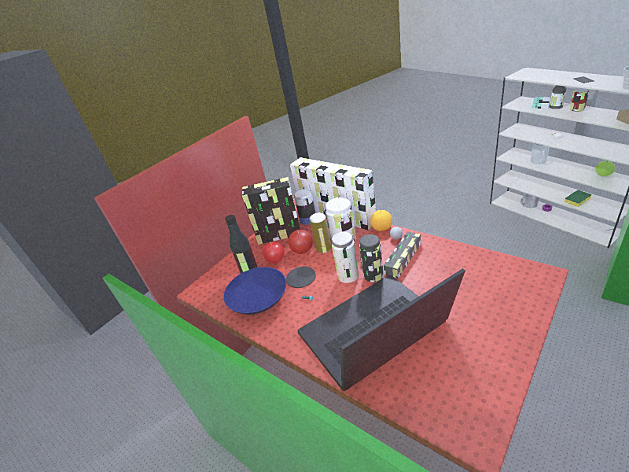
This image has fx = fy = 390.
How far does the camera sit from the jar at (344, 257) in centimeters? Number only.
111
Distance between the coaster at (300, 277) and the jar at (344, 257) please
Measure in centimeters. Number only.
19
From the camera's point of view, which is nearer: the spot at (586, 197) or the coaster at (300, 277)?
coaster at (300, 277)
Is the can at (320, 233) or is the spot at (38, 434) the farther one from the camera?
spot at (38, 434)
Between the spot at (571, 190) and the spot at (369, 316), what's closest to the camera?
spot at (369, 316)
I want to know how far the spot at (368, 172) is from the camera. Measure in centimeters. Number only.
127
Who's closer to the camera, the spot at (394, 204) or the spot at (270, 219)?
spot at (270, 219)
